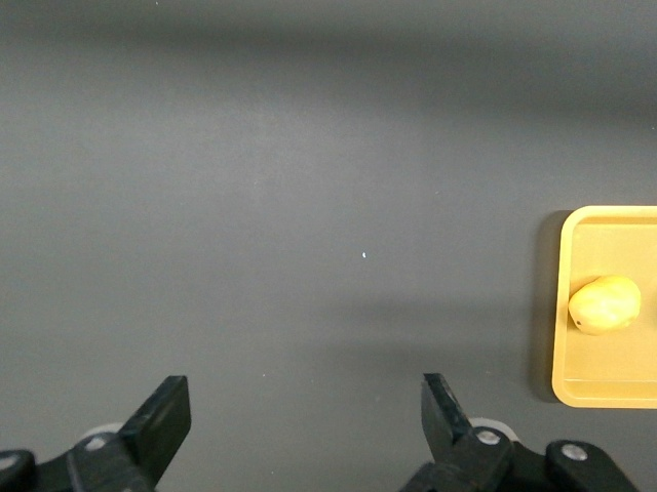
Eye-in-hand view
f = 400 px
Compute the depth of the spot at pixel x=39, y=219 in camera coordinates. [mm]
531 mm.
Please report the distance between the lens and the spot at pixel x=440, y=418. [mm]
124 mm.
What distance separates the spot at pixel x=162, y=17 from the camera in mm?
505 mm.
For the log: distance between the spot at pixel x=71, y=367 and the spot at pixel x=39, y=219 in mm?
208 mm.
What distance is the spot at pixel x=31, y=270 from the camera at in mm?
538 mm.
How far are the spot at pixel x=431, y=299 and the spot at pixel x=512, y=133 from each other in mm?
240 mm.
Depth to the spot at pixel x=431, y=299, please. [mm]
532 mm.
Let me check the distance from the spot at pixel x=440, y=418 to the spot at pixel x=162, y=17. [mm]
575 mm.
